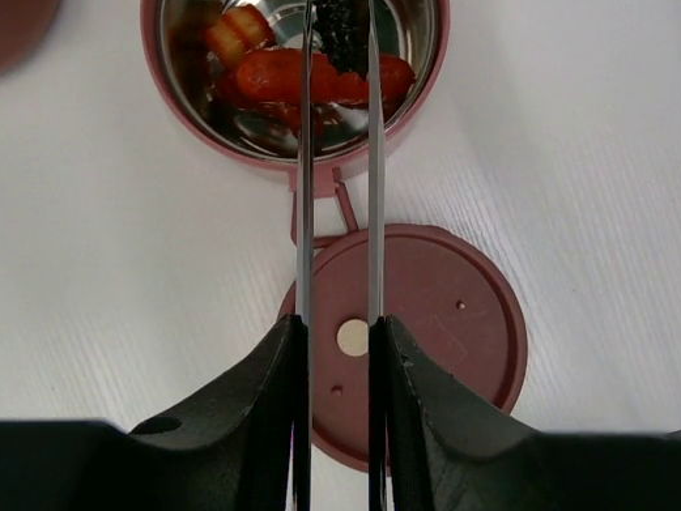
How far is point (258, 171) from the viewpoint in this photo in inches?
11.90

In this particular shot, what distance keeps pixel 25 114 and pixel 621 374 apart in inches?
15.26

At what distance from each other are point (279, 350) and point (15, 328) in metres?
0.270

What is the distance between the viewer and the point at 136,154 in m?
0.305

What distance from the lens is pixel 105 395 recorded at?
309mm

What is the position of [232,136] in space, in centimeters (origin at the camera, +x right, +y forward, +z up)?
(-5.9, 28.3, 6.5)

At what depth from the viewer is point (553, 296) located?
0.979 feet

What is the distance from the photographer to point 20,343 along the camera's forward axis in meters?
0.310

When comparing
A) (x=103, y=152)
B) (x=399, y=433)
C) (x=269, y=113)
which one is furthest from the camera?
(x=103, y=152)

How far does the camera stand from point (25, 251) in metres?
0.309

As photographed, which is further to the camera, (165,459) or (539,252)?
(539,252)

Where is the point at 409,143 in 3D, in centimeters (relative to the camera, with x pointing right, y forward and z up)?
(4.1, 29.9, 6.6)

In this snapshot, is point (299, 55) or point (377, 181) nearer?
point (299, 55)

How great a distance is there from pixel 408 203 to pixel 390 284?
0.160 ft

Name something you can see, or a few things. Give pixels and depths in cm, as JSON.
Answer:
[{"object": "dark-red lunch box bowl", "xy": [438, 28], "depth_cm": 23.8}]

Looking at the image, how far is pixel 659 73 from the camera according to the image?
295 millimetres

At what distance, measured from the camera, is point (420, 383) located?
0.095m

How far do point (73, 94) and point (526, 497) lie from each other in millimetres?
338
